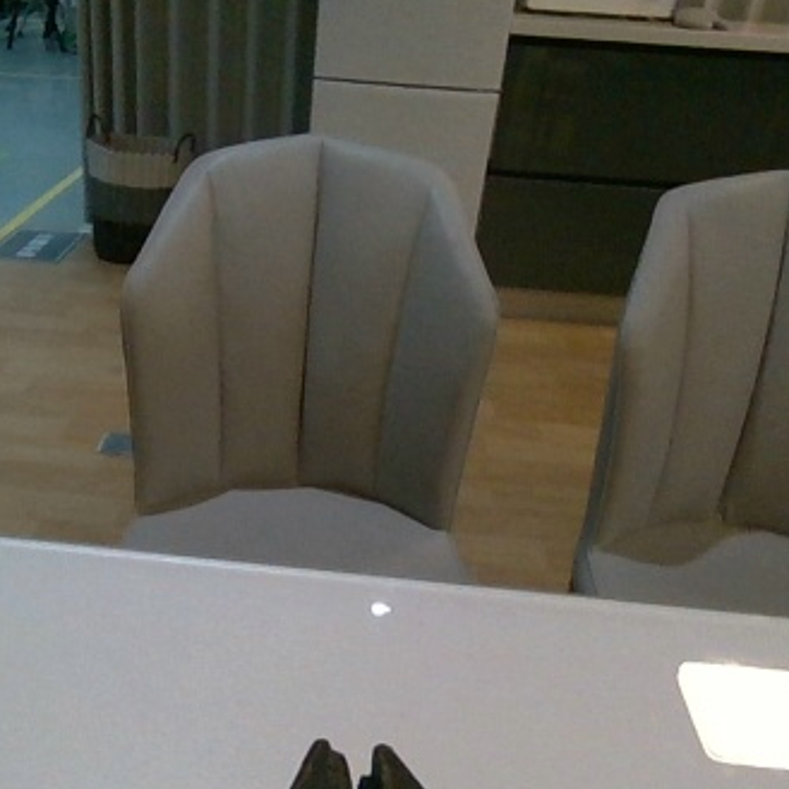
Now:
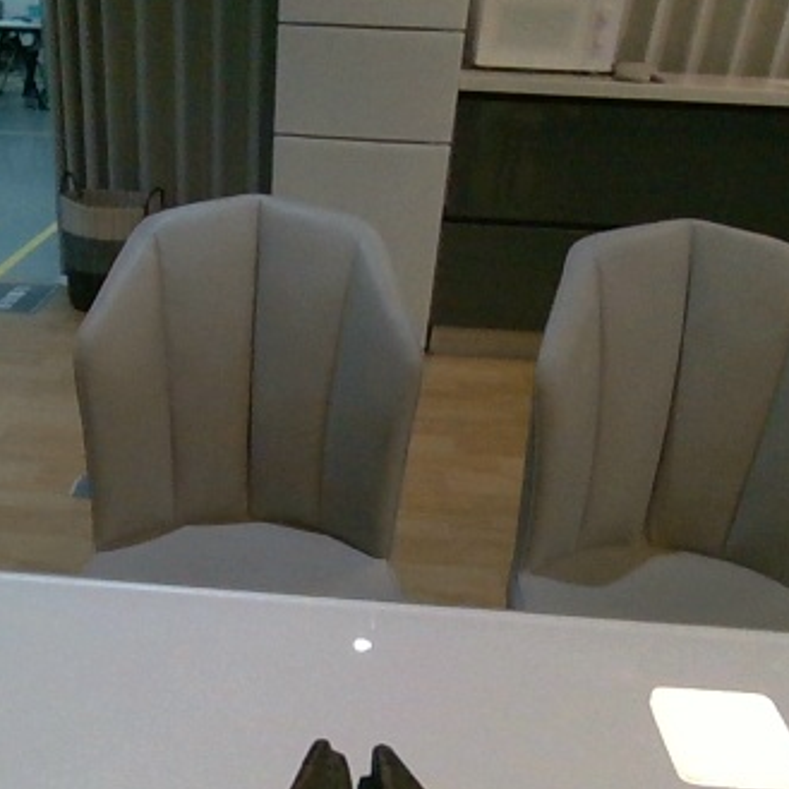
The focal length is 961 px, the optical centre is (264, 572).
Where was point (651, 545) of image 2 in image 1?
[726, 522]
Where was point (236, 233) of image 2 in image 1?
[296, 177]
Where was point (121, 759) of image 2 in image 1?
[207, 764]
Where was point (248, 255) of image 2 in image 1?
[309, 199]
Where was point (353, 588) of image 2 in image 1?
[412, 561]
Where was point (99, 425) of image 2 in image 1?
[145, 381]
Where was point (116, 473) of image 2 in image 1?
[160, 433]
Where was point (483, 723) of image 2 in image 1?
[613, 730]
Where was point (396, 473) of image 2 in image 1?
[461, 439]
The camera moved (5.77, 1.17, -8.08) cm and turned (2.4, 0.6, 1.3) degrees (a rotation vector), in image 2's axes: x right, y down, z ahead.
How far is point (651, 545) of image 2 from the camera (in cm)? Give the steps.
Same point in image 1: (726, 522)
Lens distortion: small
Corrected for the turn = (726, 522) rotated by (-2.4, -0.6, -1.3) degrees = (712, 552)
Disparity in x = 712 - 651 = 61 px
Pixels from centre = 712 - 264 = 448 px
Depth = (focal length * move right - pixels from centre * move ahead) / disparity = (961 * 5.77 - 448 * (-8.08)) / 61 = (5544.97 - (-3619.84)) / 61 = 9164.81 / 61 = 150.2 cm
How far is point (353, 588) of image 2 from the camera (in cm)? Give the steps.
Same point in image 1: (412, 561)
Lens distortion: small
Corrected for the turn = (412, 561) rotated by (-2.4, -0.6, -1.3) degrees = (402, 598)
Disparity in x = 402 - 353 = 49 px
Pixels from centre = 402 - 264 = 138 px
Depth = (focal length * move right - pixels from centre * move ahead) / disparity = (961 * 5.77 - 138 * (-8.08)) / 49 = (5544.97 - (-1115.04)) / 49 = 6660.01 / 49 = 135.9 cm
